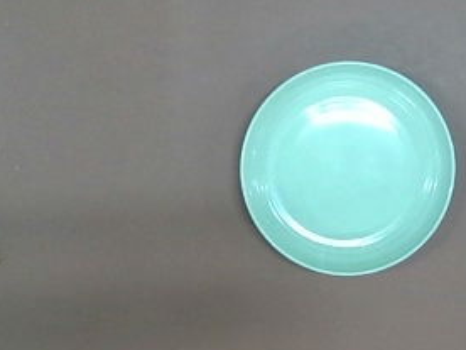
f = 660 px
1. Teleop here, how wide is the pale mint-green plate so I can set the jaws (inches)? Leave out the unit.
7.8
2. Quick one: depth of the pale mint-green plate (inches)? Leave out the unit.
24.5
